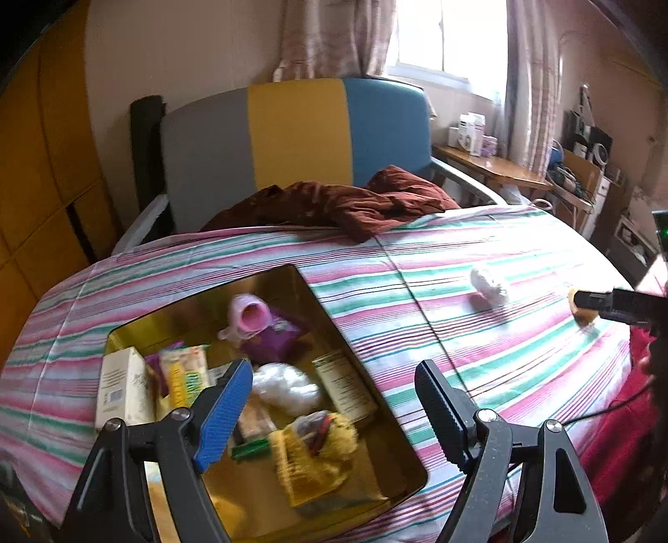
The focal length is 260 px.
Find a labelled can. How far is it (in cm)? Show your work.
Pixel: (347, 389)
Edges: (329, 397), (361, 378)
Size in the image = √((361 − 329)² + (397 − 378)²) = 37 px
True size ≈ 3.2 cm
Depth = focal length × true size ÷ size in the image = 260 × 3.2 ÷ 37 = 22.5 cm
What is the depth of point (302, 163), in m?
0.887
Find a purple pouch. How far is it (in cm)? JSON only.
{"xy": [272, 343], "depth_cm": 26.1}
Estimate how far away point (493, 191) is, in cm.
89.7
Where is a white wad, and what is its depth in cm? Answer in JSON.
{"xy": [288, 389], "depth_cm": 21.5}
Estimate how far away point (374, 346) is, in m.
0.286
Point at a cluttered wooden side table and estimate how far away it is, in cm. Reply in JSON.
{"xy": [497, 167], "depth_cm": 95.7}
